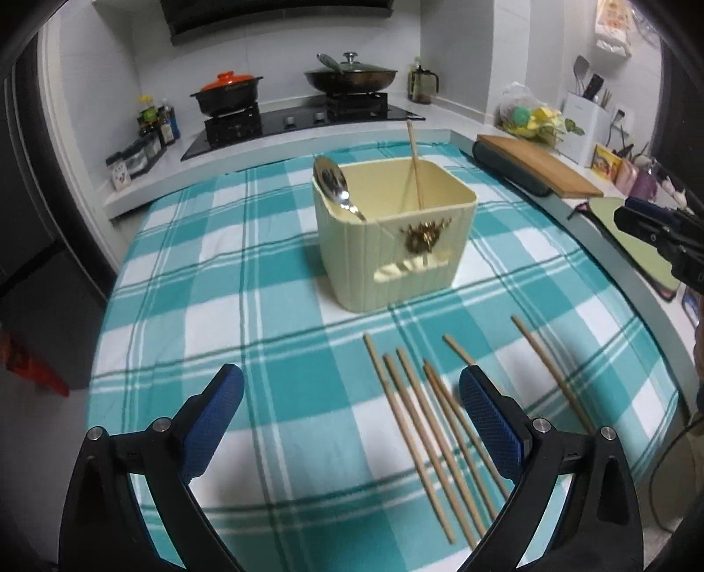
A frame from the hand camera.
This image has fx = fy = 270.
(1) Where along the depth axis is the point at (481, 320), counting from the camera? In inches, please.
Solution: 11.7
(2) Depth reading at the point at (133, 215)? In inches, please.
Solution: 21.8
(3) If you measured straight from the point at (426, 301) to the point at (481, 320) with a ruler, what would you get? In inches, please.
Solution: 2.9
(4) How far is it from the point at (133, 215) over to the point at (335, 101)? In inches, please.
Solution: 28.8
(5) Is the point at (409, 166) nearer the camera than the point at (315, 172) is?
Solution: No.
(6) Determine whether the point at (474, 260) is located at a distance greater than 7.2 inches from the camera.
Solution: Yes.
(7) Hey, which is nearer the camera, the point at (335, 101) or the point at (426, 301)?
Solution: point at (426, 301)
